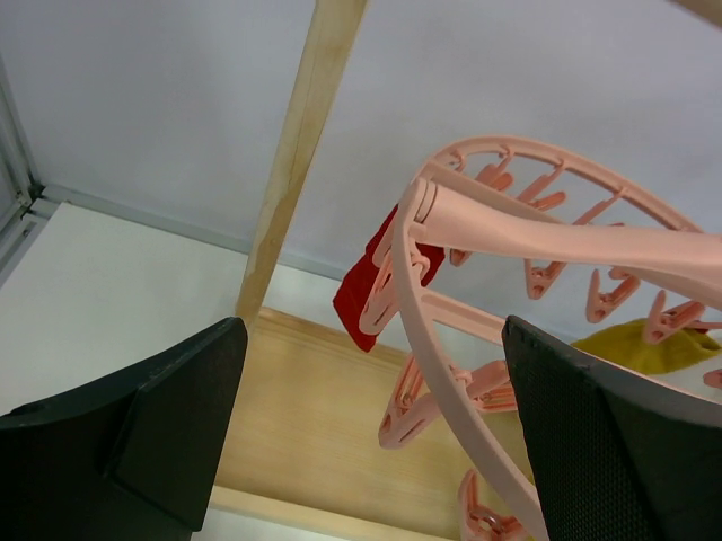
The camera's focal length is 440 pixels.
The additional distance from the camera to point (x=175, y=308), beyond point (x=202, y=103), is 0.080 m.
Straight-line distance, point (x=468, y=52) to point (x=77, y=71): 0.435 m.
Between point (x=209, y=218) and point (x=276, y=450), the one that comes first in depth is point (x=276, y=450).
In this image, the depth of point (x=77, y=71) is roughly 0.496 m.
